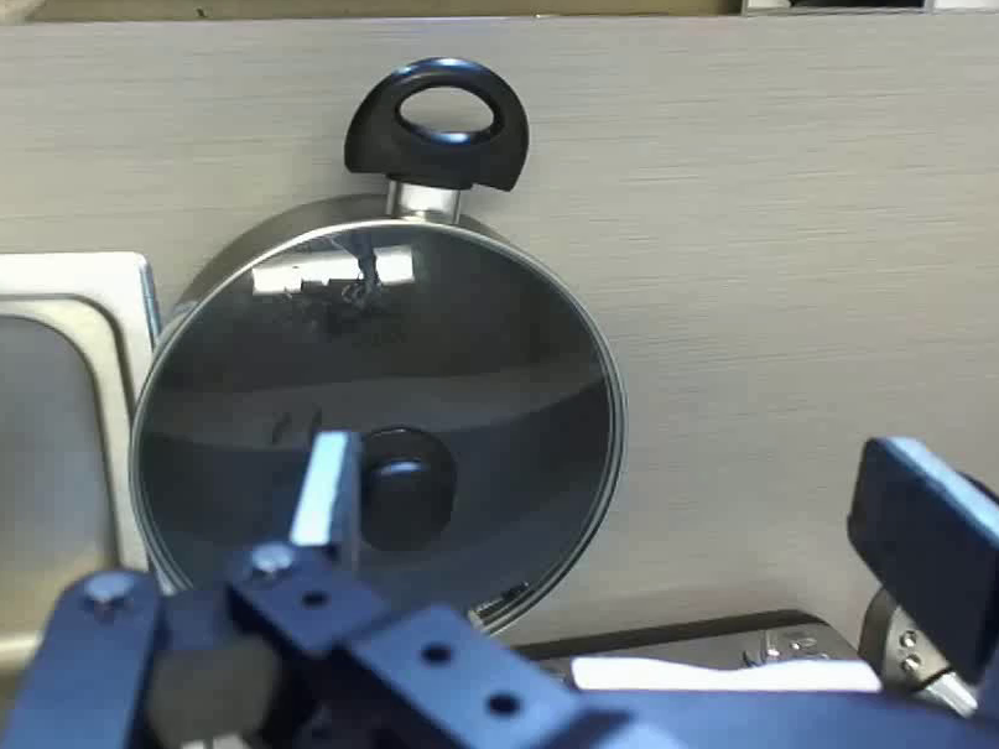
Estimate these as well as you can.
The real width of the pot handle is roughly 5.5 cm.
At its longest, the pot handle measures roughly 7.9 cm.
